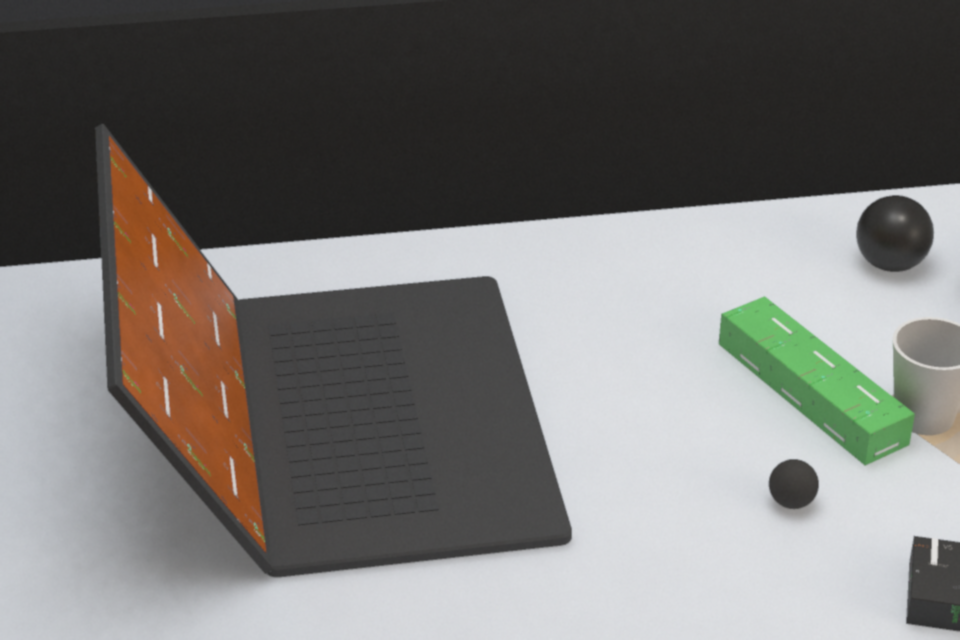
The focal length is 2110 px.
For this image, determine the depth of the laptop at <323, 401>. (Unit: metres) Reply in plain English.
Answer: Approximately 1.77 m.
Determine the distance from the box at <816, 380> to the ball at <895, 233>. (Unit: metres) Reply in plain English.
Answer: Somewhere around 0.21 m.
How much further from the lens than the surface at <259, 335> is the surface at <817, 59>? (Unit: metres) Reply in plain English.
Answer: The surface at <817, 59> is farther by 0.36 m.
If I'm looking through this camera, how far away is the ball at <895, 233>? (Unit: metres) Reply in plain English.
Answer: Estimated at 1.89 m.
is the camera less than 0.79 m away from the box at <816, 380>
Answer yes or no.
Answer: no
